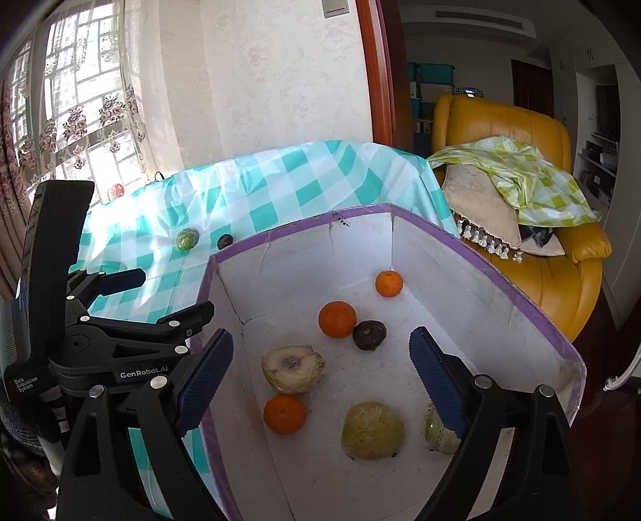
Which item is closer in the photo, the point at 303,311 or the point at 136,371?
the point at 136,371

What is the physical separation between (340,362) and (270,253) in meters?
0.153

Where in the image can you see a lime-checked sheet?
[533, 180]

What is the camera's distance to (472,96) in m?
2.429

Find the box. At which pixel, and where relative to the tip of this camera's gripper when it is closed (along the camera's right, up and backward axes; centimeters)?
(500,289), offset (16.0, 1.5, -5.1)

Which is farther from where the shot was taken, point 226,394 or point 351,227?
point 351,227

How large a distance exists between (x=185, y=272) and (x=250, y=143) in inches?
29.26

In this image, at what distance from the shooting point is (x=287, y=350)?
0.249 meters

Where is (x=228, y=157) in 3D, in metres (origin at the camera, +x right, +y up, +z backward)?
(-0.465, 0.535, -1.076)

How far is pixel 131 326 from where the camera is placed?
105 mm

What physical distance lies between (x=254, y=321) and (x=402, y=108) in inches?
29.93

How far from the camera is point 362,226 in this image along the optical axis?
32.1 centimetres

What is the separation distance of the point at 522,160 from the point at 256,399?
1.180 m

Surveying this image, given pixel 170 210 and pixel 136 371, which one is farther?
pixel 170 210

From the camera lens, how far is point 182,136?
84.7 centimetres

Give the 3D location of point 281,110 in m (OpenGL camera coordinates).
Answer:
(-0.151, 0.582, -0.782)

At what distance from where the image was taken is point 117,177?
42.36 inches

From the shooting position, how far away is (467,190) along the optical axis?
2.167 ft

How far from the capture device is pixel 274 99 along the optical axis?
0.764 metres
